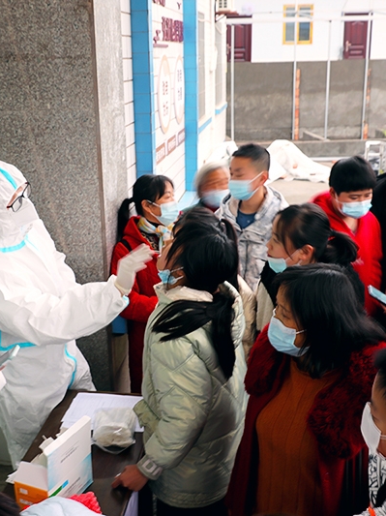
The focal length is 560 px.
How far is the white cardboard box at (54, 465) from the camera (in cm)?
164.6
